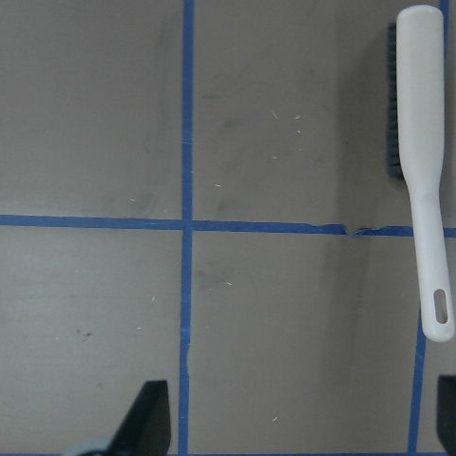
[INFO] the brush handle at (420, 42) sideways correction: 11.1 centimeters to the right
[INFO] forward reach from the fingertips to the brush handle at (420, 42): 22.1 centimeters
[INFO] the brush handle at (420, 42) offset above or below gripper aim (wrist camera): 18.9 centimeters up
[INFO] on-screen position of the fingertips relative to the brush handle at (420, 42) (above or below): below
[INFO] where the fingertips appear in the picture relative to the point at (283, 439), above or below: above
